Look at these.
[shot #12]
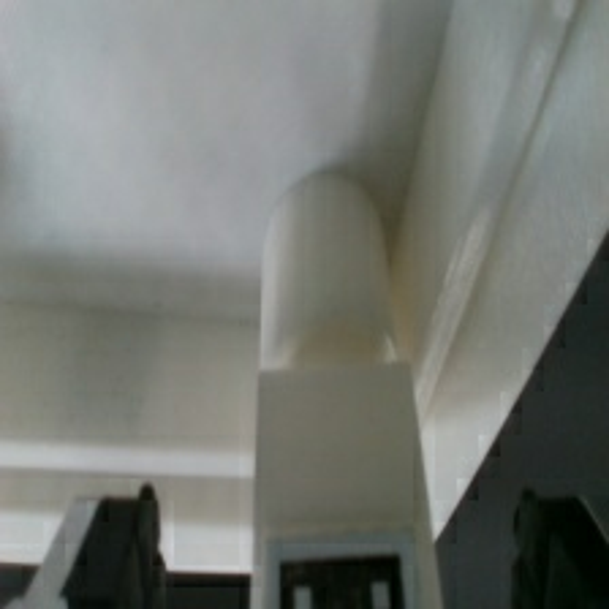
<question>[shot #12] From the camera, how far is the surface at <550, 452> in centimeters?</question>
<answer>The surface at <550, 452> sits about 18.0 cm away.</answer>
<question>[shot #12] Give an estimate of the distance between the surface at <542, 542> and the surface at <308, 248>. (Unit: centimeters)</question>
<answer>Roughly 5.7 cm in a straight line.</answer>
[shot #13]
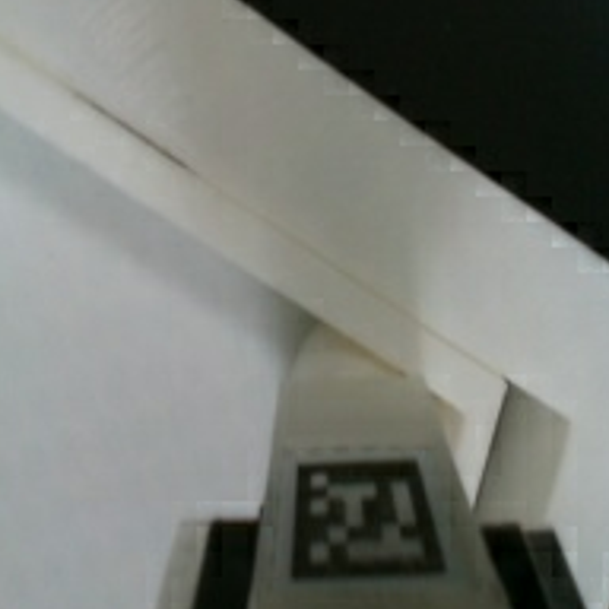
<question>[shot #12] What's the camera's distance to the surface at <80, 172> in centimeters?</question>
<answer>Roughly 10.4 cm from the viewpoint.</answer>
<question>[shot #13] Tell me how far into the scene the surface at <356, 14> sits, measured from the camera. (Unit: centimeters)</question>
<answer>Estimated at 12.2 cm.</answer>
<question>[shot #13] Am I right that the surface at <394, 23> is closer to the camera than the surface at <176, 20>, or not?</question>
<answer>no</answer>
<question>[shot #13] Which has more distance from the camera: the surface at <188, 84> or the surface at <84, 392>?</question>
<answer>The surface at <84, 392> lies farther out.</answer>
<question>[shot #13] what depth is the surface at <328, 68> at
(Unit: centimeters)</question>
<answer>About 9.7 cm from the camera.</answer>
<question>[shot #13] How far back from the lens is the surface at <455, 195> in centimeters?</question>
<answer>Roughly 9.9 cm from the viewpoint.</answer>
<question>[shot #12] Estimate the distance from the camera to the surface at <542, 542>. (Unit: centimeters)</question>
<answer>I'd say 7.7 cm.</answer>
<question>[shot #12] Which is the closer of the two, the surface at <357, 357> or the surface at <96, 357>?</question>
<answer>The surface at <357, 357> is closer.</answer>
